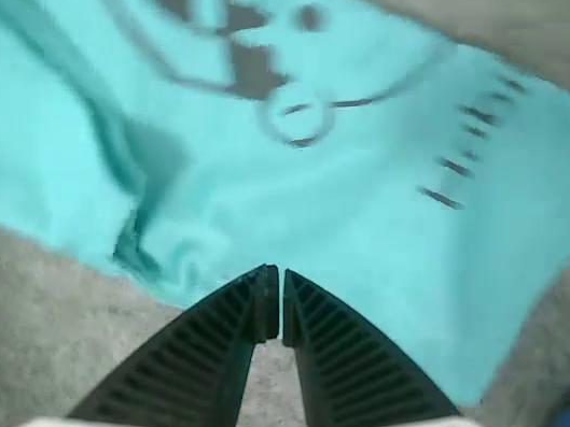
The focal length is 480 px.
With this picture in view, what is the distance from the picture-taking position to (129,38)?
0.19 metres

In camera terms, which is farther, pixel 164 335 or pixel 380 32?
pixel 380 32

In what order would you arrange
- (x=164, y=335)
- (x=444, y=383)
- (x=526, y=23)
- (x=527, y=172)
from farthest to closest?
(x=444, y=383)
(x=527, y=172)
(x=526, y=23)
(x=164, y=335)

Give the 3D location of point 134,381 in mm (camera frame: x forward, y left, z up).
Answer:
(89, 27, -30)

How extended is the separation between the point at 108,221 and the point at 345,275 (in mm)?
110

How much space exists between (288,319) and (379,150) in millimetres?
105

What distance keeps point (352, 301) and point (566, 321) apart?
0.10 m

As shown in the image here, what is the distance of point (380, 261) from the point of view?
224mm

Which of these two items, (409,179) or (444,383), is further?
(444,383)

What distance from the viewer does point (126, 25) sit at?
0.19 meters

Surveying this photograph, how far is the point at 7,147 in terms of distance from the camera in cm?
21.2

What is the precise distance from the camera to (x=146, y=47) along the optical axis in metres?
0.19

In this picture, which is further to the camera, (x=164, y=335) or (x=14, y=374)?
(x=14, y=374)

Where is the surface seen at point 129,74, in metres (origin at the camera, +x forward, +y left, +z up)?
(0.197, 0.062, 0.056)

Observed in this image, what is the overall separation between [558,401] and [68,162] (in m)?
0.27

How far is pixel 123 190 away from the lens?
21.5 cm

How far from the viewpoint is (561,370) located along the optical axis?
24.1cm

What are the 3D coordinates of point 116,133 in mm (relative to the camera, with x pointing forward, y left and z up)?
(206, 70, 33)

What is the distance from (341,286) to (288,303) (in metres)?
0.11

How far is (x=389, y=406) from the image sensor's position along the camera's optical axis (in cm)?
8.4

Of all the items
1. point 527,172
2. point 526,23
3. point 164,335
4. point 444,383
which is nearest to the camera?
point 164,335

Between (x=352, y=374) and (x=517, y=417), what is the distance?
0.21m

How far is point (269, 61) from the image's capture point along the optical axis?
19.2cm
